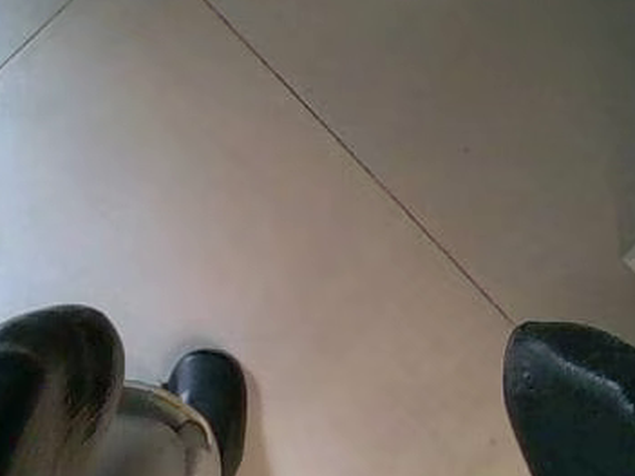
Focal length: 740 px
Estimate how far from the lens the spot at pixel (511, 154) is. Its depth is about 66.7 centimeters.
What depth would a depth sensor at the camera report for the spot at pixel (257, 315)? That's 64.3 centimeters.
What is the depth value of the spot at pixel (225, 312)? Its depth is about 64.1 centimeters.
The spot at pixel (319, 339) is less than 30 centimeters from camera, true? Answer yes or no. no
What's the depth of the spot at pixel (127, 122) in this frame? About 64.0 centimeters from the camera.
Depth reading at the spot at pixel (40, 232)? 63.2 centimeters from the camera.
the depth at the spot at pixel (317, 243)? About 64.9 centimeters.
